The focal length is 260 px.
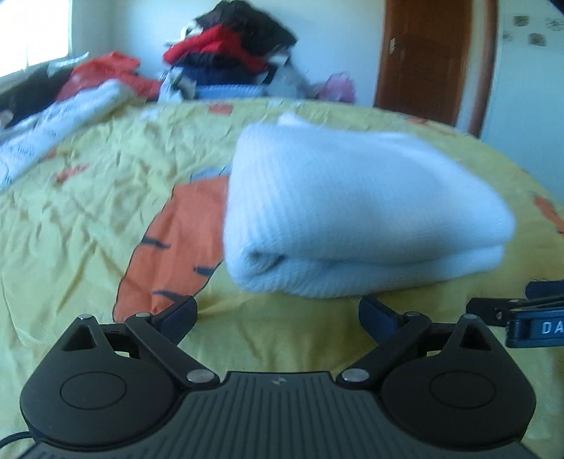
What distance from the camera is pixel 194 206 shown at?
0.233 metres

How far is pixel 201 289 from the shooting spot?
6.41 inches

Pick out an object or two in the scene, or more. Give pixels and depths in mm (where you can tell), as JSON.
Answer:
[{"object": "white ribbed knit garment", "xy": [352, 211], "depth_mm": 140}, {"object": "white quilt", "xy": [53, 123]}, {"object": "yellow bedsheet", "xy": [88, 219], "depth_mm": 208}, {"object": "brown door", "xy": [427, 57], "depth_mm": 1657}]

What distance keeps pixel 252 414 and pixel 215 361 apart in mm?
86

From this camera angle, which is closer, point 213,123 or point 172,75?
point 213,123

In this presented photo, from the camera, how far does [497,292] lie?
0.162 meters

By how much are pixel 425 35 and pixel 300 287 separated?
257.3cm

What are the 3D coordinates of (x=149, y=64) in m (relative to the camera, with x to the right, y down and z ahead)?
(-1.228, -1.633, 1.900)

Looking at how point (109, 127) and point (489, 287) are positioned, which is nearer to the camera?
point (489, 287)

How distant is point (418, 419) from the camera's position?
4.1 centimetres

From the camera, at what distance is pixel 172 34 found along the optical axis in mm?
1726

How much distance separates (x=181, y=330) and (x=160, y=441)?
82 millimetres

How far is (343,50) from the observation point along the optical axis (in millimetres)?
1774

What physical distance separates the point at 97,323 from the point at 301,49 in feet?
7.753

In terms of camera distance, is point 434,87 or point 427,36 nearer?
point 427,36

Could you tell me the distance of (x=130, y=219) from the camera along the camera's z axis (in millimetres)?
213

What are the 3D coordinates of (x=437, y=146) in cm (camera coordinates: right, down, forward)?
(32.2, -18.4, 44.8)

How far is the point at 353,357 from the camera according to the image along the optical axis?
0.129 m
